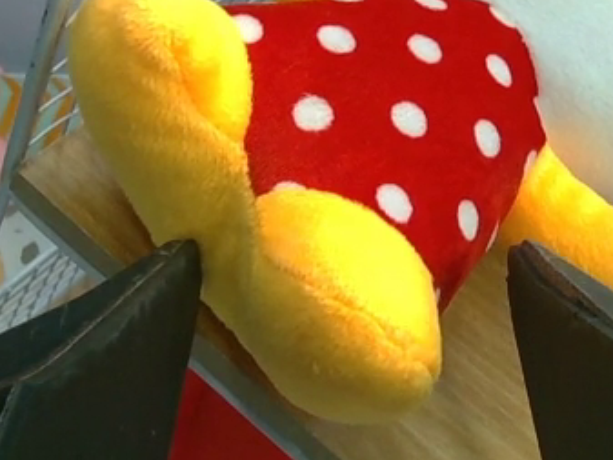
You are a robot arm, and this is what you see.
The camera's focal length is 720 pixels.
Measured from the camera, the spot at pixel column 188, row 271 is 14.0 centimetres away.
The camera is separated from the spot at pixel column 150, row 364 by 11.8 centimetres.
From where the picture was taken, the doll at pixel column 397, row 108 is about 14.5 centimetres away.
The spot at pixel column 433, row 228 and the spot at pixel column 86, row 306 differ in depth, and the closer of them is the spot at pixel column 86, row 306.
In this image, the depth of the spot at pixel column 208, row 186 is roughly 13.3 centimetres.
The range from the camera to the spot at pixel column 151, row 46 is 12.1 centimetres.
